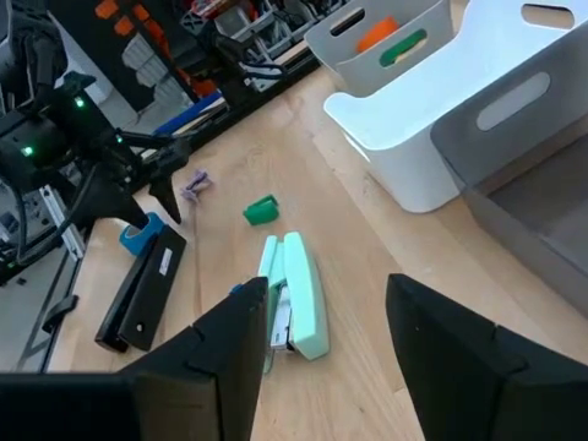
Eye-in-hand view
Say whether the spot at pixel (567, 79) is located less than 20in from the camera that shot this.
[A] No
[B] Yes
[B] Yes
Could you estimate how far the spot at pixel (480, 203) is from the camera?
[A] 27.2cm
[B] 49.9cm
[A] 27.2cm
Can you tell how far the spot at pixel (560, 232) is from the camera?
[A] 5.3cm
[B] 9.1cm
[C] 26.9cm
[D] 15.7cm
[C] 26.9cm
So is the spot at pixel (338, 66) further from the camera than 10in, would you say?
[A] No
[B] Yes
[B] Yes
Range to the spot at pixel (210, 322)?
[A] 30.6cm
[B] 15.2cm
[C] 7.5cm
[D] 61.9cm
[C] 7.5cm
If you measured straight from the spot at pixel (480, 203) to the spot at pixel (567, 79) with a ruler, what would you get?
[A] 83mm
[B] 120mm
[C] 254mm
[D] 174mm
[B] 120mm
